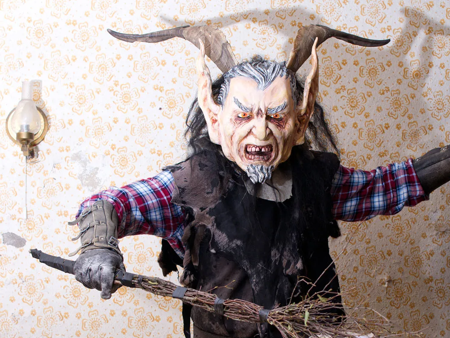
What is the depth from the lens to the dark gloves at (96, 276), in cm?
408.0
